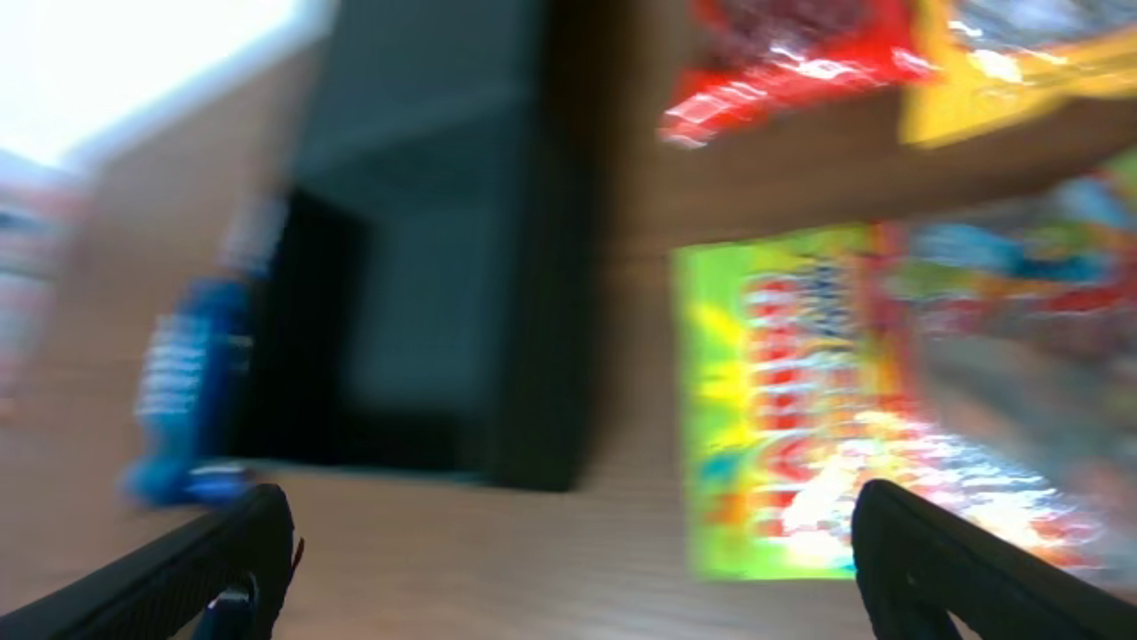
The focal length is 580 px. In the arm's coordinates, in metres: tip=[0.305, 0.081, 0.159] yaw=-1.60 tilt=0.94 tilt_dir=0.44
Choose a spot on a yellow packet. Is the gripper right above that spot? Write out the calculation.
Yellow packet: pixel (997, 88)
Where the gripper would land: (782, 538)
Error right in the image ≈ 0.103 m
Error up in the image ≈ 0.162 m
Image right, in the arm's axes = (cos(yaw), sin(yaw)) = (cos(-1.60), sin(-1.60)) = (-0.029, -1.000)
Image up, in the arm's axes = (-sin(yaw), cos(yaw)) = (1.000, -0.029)
Move = error right × image right + error up × image up = 0.103 × (-0.029, -1.000) + 0.162 × (1.000, -0.029) = (0.159, -0.108) m
Target = tip + move = (0.305, 0.081) + (0.159, -0.108) = (0.464, -0.027) m
Length of the move = √(0.159² + (-0.108)²) = 0.192 m
Lined up (within 0.02 m)? 0.192 ≥ 0.02, so no
